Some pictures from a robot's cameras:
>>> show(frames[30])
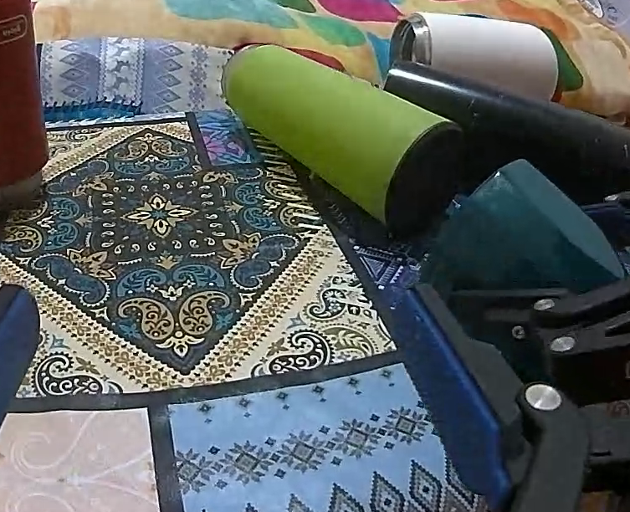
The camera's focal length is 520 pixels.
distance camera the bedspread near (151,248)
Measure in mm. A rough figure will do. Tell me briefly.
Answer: 247 millimetres, roughly.
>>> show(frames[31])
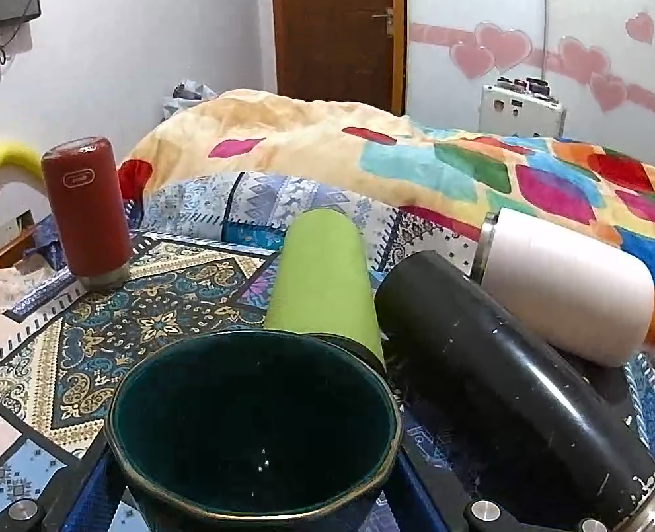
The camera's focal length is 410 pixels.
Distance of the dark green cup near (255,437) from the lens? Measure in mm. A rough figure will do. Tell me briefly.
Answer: Somewhere near 131 millimetres.
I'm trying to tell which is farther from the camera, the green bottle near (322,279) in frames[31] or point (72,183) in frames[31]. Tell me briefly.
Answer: Point (72,183) in frames[31] is the more distant one.
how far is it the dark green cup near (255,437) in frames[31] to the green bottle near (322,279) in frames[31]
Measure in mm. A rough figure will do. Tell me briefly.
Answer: Straight line: 105 millimetres.
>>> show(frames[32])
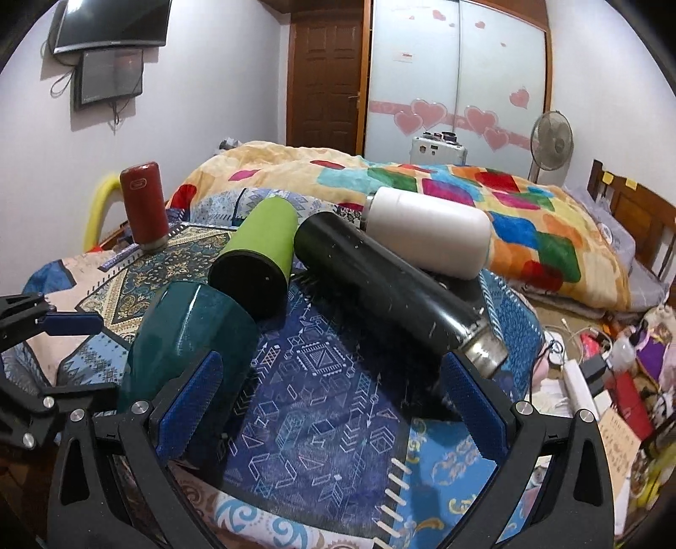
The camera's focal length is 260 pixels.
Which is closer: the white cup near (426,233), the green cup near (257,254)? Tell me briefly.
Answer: The green cup.
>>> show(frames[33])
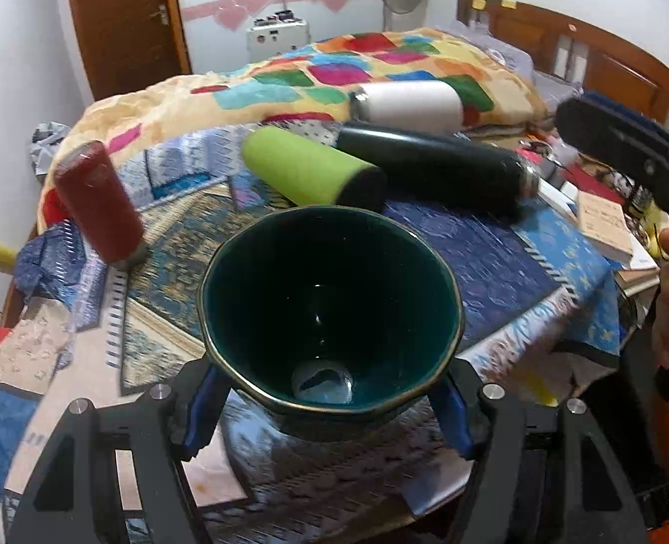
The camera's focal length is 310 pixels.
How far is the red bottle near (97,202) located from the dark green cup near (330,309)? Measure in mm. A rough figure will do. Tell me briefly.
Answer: I get 217 millimetres.
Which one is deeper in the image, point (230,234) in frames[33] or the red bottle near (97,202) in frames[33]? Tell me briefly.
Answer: Looks like point (230,234) in frames[33].
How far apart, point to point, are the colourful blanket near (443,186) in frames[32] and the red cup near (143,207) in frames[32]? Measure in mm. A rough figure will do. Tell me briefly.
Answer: 747 millimetres
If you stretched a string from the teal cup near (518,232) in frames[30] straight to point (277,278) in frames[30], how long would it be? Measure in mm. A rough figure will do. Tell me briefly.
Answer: Roughly 113 millimetres in a straight line.
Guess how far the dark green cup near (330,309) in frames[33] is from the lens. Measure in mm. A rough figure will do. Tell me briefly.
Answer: Somewhere near 145 millimetres.
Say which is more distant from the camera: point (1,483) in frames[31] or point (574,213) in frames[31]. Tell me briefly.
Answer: Point (574,213) in frames[31] is deeper.
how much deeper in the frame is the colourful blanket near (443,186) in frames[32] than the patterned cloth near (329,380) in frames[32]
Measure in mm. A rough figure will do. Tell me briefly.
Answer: My estimate is 529 millimetres.
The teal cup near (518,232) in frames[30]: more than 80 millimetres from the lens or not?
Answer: yes
